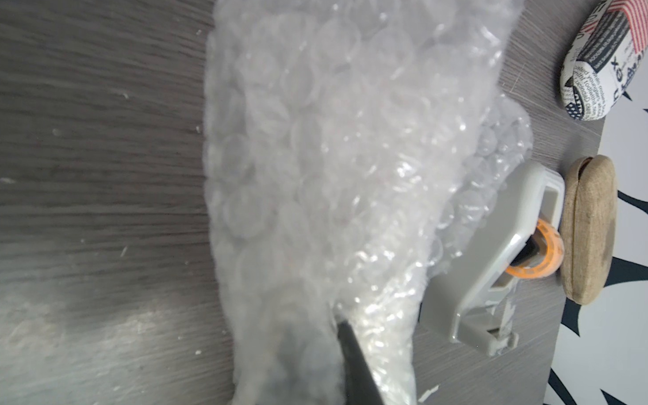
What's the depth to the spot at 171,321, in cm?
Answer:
Depth: 11.3 centimeters.
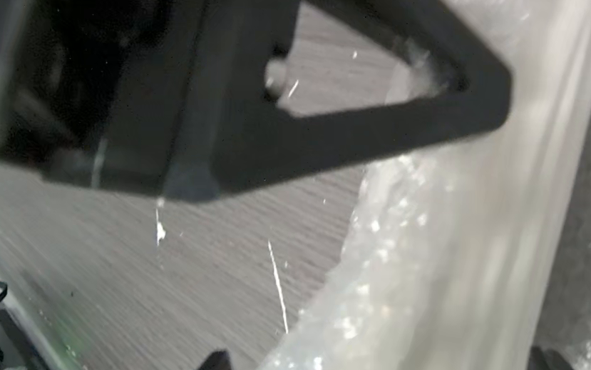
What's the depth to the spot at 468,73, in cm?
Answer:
Depth: 9.6 centimeters.
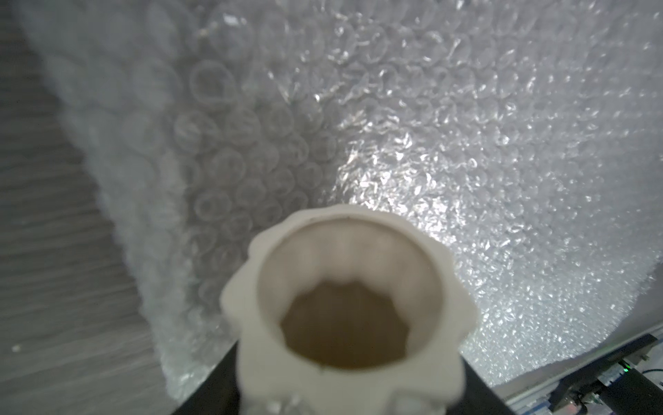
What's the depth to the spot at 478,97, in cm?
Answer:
Depth: 8.6 centimeters.
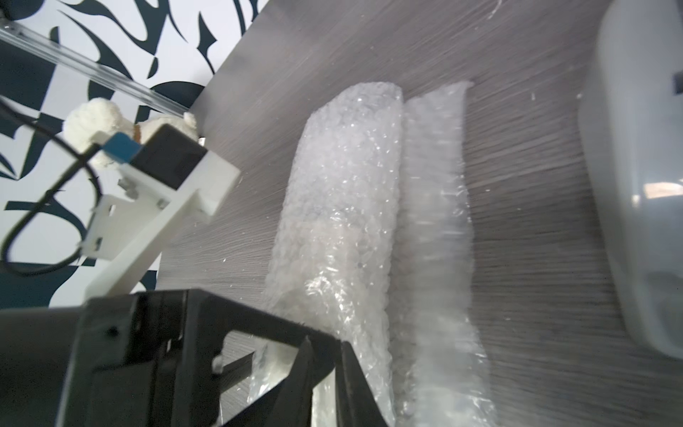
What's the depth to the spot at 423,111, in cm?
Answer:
Depth: 17.0 centimeters.
